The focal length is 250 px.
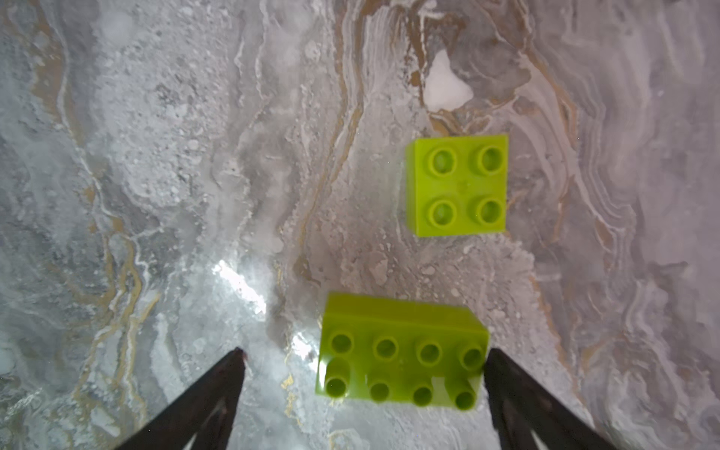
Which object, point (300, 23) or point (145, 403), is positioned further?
point (145, 403)

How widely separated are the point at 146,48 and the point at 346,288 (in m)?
0.117

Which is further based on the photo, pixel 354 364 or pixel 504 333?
pixel 504 333

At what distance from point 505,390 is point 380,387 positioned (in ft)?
0.141

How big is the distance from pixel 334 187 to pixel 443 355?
0.242ft

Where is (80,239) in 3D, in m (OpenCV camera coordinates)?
(-0.116, 0.007, 0.105)

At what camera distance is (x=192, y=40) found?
0.314 ft

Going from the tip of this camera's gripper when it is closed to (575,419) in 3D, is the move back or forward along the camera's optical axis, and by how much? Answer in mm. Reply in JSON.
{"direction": "back", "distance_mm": 30}

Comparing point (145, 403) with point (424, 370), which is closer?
point (424, 370)

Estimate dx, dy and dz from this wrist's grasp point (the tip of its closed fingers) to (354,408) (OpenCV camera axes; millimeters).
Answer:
(-3, 32, 25)

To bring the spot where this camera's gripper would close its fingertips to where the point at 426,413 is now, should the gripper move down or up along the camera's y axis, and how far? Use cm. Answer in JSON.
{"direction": "down", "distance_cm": 3.6}

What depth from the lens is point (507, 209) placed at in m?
0.109

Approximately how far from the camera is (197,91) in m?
0.098

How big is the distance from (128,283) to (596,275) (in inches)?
8.10

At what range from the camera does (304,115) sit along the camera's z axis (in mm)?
101

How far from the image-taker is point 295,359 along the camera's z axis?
11.6cm

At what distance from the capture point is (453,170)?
8.2cm

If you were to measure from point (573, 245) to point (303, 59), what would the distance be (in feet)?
0.445

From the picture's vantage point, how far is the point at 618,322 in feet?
0.386

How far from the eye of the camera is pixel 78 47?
0.095 m

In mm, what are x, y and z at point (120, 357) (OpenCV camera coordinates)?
(-107, 57, 113)

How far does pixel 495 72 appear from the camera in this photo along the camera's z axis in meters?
0.101

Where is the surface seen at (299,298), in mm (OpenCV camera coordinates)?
(-27, 32, 112)

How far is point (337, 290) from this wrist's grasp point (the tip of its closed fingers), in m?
0.029

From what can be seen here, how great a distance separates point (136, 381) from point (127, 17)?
0.141 metres
